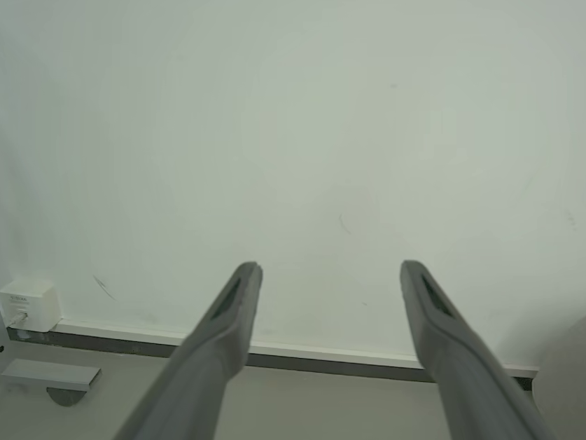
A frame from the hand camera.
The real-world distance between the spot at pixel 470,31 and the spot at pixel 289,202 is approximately 39.4 cm.
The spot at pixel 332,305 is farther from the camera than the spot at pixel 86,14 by 14.9 cm.
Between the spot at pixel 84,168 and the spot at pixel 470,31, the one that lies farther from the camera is the spot at pixel 84,168.
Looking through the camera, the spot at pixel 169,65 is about 56.8 cm away.
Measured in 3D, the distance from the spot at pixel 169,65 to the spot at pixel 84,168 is 24.3 cm.
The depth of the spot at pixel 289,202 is 62.9 cm.
